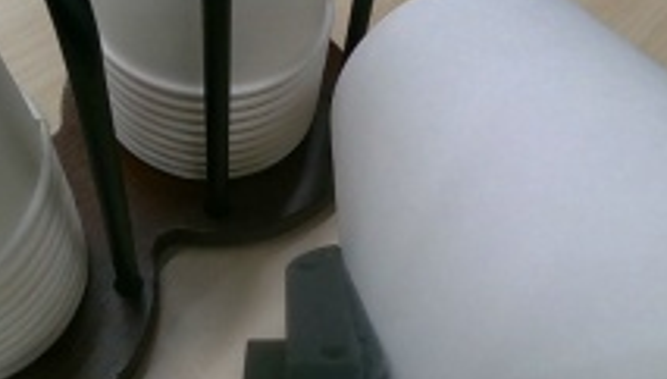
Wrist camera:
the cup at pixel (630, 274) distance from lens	6.7 cm
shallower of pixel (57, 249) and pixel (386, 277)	pixel (386, 277)
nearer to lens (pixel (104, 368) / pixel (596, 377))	pixel (596, 377)
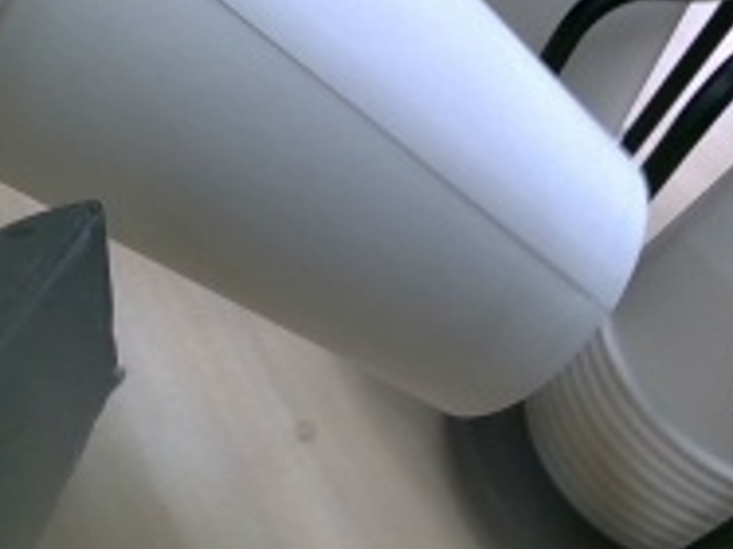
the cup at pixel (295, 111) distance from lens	10.1 cm
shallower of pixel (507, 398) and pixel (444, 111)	pixel (444, 111)
